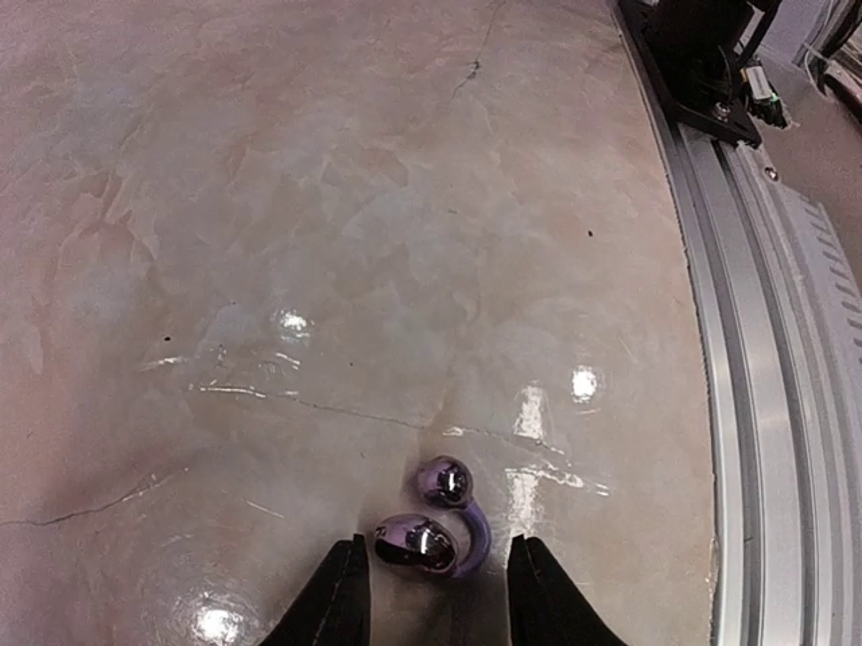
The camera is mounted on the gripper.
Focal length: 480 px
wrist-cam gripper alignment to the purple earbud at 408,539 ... Left: 0.6 centimetres / up: 0.4 centimetres
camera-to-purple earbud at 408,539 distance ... 9.5 centimetres
